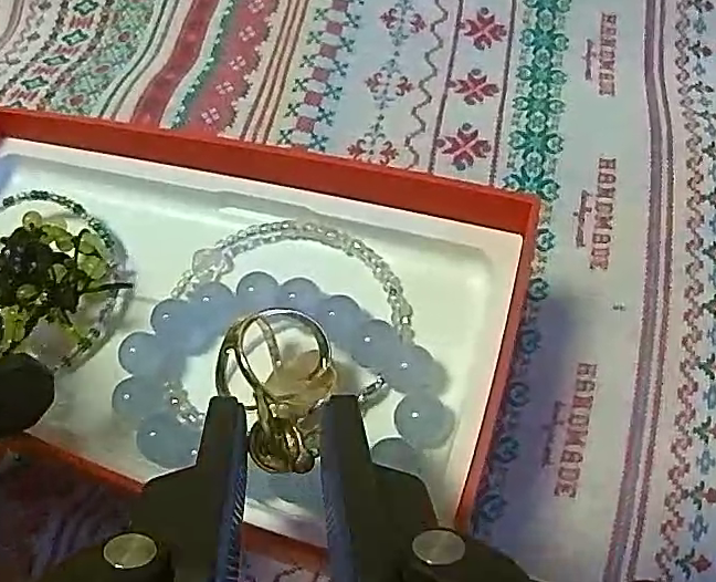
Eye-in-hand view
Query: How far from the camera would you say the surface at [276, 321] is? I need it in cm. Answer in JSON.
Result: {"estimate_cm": 16.2}
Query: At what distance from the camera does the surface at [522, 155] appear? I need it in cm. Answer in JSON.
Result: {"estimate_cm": 22.2}
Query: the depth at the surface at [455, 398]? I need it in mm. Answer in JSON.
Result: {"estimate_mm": 152}
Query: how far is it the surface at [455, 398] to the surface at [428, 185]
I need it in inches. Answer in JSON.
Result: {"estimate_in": 2.0}
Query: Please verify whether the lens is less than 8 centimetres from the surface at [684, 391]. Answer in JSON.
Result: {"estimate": false}
